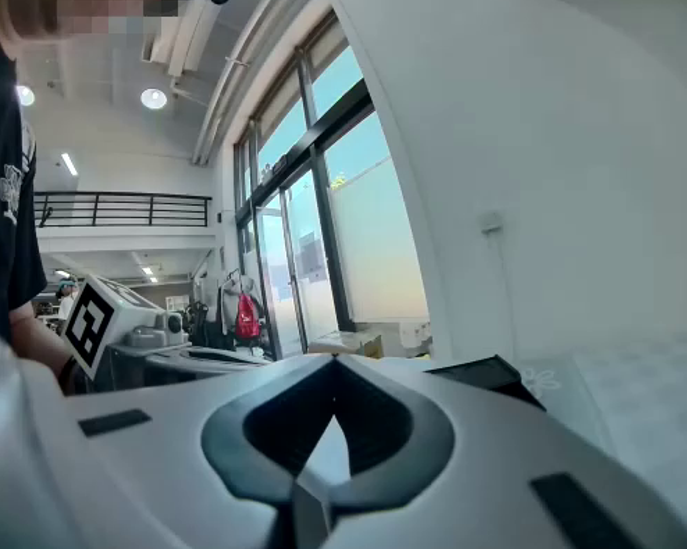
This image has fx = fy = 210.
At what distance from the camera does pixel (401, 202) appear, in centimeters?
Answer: 143.2 centimeters.
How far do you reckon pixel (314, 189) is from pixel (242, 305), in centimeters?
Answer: 179.9 centimeters.
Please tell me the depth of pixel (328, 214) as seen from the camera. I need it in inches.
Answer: 75.8 inches.
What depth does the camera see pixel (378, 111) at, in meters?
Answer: 1.054 meters.
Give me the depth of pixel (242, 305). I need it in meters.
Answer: 2.660 meters.
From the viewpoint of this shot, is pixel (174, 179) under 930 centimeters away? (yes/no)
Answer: Yes.
